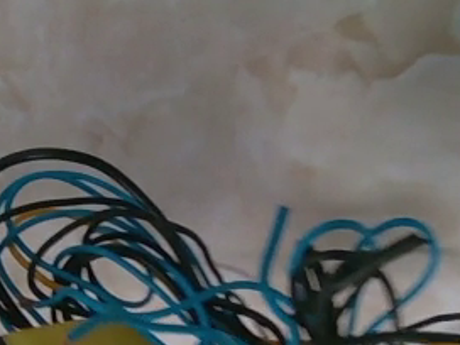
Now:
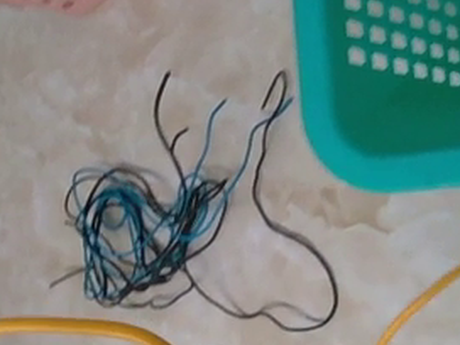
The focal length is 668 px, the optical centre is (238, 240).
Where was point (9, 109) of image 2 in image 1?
out of view
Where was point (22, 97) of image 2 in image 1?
out of view
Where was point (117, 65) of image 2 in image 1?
out of view
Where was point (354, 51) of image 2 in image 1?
out of view
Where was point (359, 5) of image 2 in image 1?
out of view
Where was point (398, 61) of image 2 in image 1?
out of view
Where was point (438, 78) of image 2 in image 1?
out of view
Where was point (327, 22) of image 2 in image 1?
out of view
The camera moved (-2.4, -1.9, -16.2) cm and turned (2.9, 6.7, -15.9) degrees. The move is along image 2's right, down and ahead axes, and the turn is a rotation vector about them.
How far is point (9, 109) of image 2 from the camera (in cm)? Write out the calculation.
Same point in image 1: out of view, so can't triangulate
Depth ~ 53.3 cm
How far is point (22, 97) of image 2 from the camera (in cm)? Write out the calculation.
Same point in image 1: out of view, so can't triangulate
Depth ~ 52.2 cm
